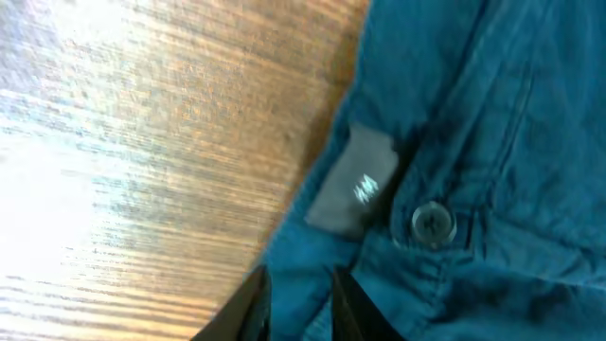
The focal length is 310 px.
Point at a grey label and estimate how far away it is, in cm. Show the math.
Position in the image: (355, 180)
Edges: (332, 232), (382, 132)
Apparent span = √((382 - 332)² + (232 - 132)²) = 112 px
True span ≈ 4.4 cm
Distance from the camera = focal length · true span / apparent span = 310 · 4.4 / 112 = 12.2 cm
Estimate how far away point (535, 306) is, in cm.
16.2
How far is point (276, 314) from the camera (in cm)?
13.4
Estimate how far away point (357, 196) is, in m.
0.119
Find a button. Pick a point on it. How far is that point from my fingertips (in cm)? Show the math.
Where the fingertips would meet: pixel (300, 280), depth ≈ 9.5 cm
Button: pixel (433, 223), depth ≈ 12.9 cm
Ahead = object depth - fingertip depth = 12.9 - 9.5 = 3.4 cm
Right of the fingertips ≈ 5.5 cm
Down from the fingertips ≈ -1.2 cm
Straight-line distance = √(ahead² + right² + down²) = √(3.4² + 5.5² + (-1.2)²) = 6.6 cm
